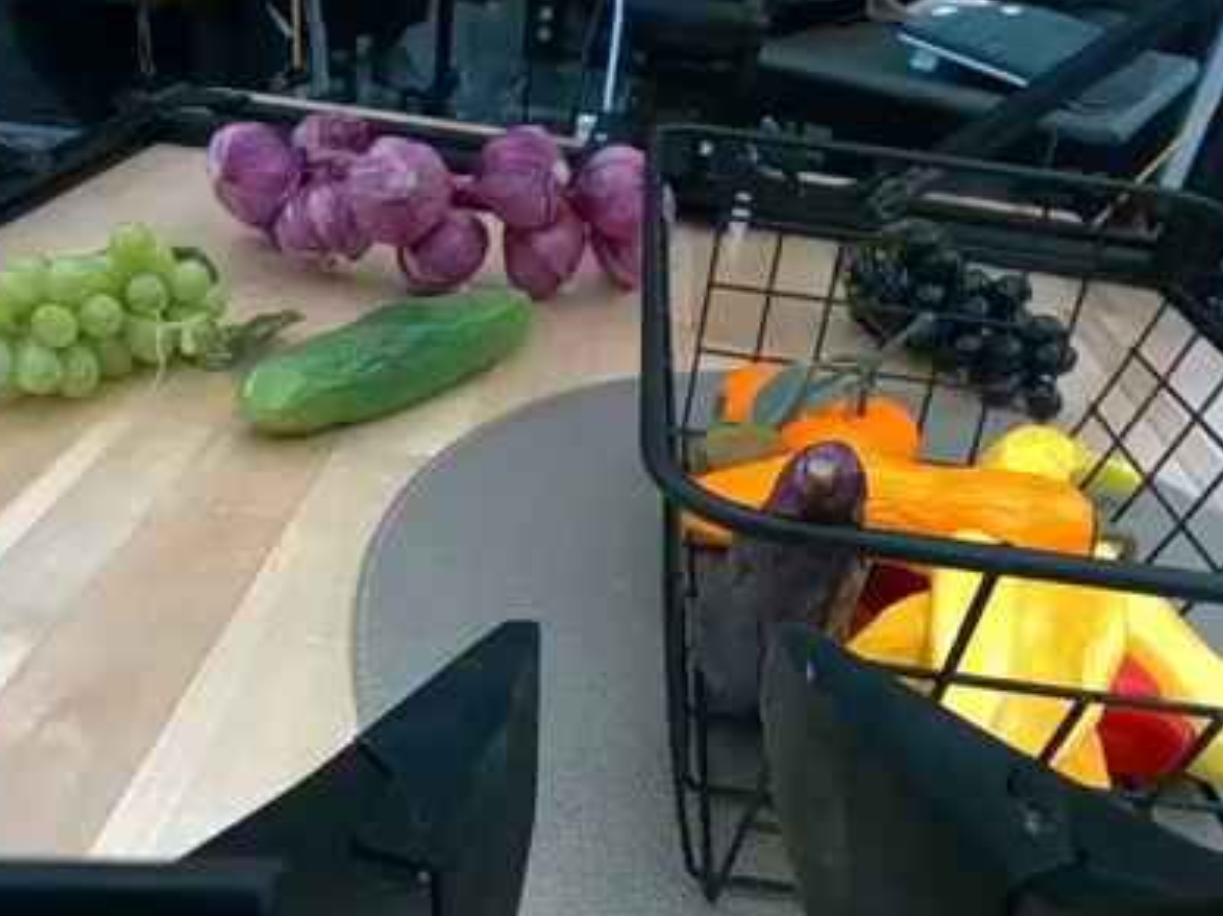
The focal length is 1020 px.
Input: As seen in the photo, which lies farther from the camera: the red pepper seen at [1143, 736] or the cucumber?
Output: the cucumber
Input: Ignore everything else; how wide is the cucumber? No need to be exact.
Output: 0.04 meters
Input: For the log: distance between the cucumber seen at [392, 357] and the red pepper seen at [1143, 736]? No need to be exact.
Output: 0.30 meters
